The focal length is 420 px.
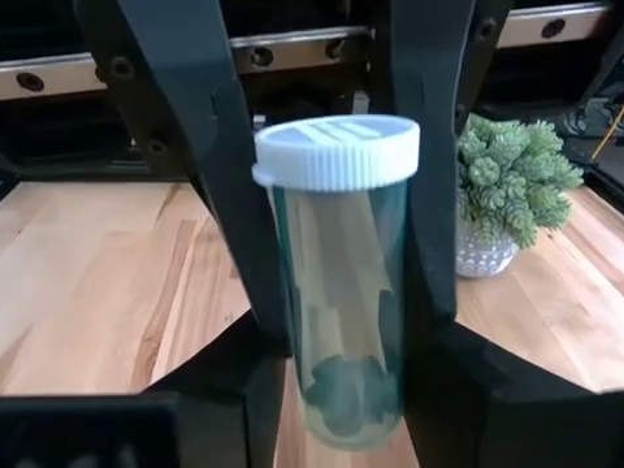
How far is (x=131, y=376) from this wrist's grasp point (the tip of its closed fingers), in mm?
237

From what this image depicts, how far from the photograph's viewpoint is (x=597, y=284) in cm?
39.6

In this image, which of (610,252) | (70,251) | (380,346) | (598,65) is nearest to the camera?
(380,346)

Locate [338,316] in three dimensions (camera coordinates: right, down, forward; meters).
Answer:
(0.005, 0.015, 0.075)

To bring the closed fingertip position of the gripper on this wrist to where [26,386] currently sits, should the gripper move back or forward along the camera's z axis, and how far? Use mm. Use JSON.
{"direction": "forward", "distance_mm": 167}

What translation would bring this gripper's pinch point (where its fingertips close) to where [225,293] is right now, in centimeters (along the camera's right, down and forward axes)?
(-8.2, 3.2, 25.3)

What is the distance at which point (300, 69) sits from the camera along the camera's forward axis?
103 mm

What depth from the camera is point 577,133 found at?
2.871 m

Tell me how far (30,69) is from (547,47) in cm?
13.4

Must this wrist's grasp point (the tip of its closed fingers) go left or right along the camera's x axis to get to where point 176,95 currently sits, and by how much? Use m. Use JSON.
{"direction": "left", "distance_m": 0.034}

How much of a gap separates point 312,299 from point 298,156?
0.025 metres

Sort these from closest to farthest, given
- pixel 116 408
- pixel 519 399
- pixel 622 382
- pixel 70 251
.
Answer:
1. pixel 116 408
2. pixel 519 399
3. pixel 622 382
4. pixel 70 251

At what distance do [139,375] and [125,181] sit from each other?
11.66 inches

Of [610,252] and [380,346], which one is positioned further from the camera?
[610,252]

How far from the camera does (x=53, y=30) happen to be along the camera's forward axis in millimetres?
102

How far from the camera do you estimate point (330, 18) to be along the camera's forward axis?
9.7cm

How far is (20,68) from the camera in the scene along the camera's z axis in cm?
10.1

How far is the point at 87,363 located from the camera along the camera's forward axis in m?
0.294

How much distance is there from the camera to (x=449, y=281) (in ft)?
0.285

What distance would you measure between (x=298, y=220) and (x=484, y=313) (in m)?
0.329

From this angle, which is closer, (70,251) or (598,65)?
(598,65)

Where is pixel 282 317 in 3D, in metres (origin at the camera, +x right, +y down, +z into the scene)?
(-0.006, 0.016, 0.081)

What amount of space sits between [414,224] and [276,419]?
4.9cm

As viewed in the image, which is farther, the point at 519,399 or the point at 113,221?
the point at 113,221

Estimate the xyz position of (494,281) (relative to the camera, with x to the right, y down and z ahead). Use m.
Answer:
(0.168, 0.044, 0.392)

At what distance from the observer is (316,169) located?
0.214ft

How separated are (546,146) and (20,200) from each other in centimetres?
53.3
